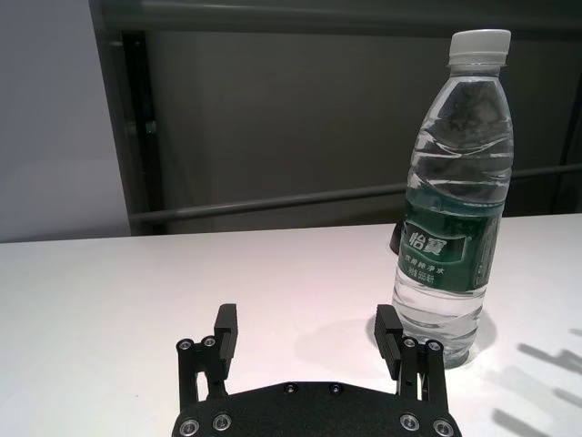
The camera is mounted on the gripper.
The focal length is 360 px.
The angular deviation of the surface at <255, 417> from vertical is 87°.
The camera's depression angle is 21°.
